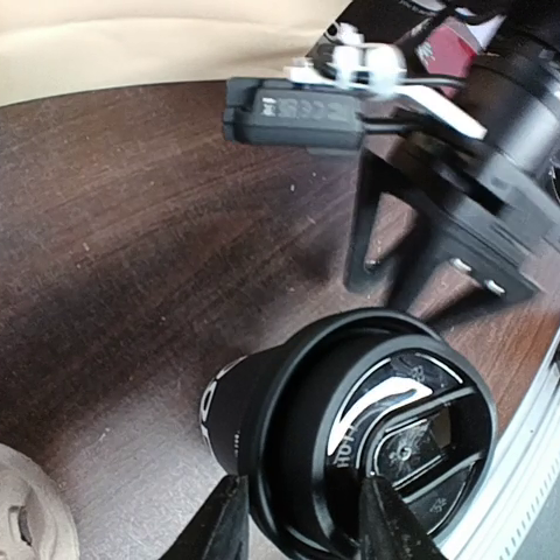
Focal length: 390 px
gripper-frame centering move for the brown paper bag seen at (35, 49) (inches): left 5.3; up 5.5
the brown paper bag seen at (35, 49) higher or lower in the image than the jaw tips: higher
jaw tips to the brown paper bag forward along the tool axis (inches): 4.5
